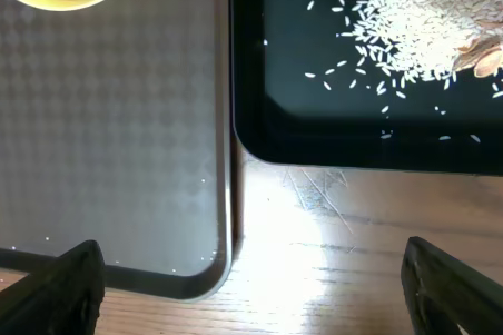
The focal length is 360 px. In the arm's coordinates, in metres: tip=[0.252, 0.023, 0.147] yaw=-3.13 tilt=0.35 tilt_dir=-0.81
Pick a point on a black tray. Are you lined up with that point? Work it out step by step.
Black tray: at (307, 125)
Where the gripper would land: (297, 162)
Offset right in the picture ≈ 0.003 m
Offset up in the picture ≈ 0.017 m
Picture right, in the arm's axes = (cos(yaw), sin(yaw)) = (cos(-3.13), sin(-3.13)) = (-1.000, -0.012)
Picture up, in the arm's axes = (-sin(yaw), cos(yaw)) = (0.012, -1.000)
Move = offset right × picture right + offset up × picture up = 0.003 × (-1.000, -0.012) + 0.017 × (0.012, -1.000) = (-0.003, -0.017) m
Goal = tip + move = (0.252, 0.023) + (-0.003, -0.017) = (0.249, 0.006) m
Length of the move = √((-0.003)² + (-0.017)²) = 0.017 m
Lined up (within 0.02 m)? 0.017 < 0.02, so yes
